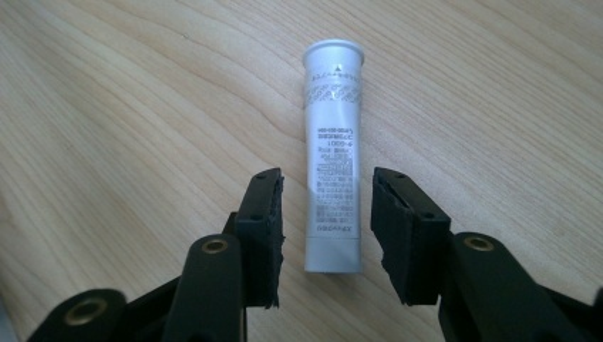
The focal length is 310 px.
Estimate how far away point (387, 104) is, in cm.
14.2
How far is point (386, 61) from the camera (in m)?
0.148
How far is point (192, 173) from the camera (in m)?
0.135
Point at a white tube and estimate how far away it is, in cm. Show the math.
Pixel: (333, 57)
Opposite edges: (333, 40), (333, 271)
Size in the image = 271 − 40 = 231 px
Physical size ≈ 8.7 cm
Distance = focal length × physical size / size in the image = 310 × 8.7 / 231 = 11.7 cm
